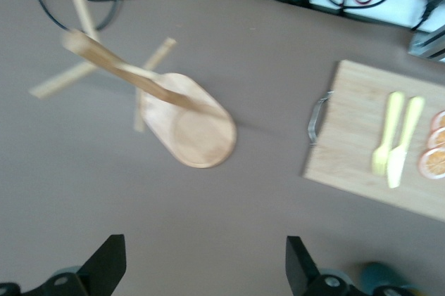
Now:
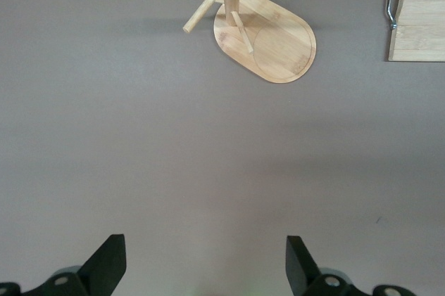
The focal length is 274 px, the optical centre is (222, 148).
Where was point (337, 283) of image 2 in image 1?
on the gripper
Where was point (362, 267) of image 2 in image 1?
out of view
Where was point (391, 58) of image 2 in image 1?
[304, 175]
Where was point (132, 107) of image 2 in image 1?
[51, 145]
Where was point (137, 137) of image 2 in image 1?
[45, 175]
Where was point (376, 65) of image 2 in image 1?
[288, 176]
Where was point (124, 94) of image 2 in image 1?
[47, 131]
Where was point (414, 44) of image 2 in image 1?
[329, 168]
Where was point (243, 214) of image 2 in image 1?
[121, 288]
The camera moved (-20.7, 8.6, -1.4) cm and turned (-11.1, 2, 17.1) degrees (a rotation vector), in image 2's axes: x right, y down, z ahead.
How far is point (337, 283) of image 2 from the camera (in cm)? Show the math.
In image 1: it moves with the camera, so can't triangulate
Depth by eye ≈ 10.3 cm
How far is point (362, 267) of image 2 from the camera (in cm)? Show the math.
In image 1: out of view, so can't triangulate
Depth by eye ≈ 66.6 cm
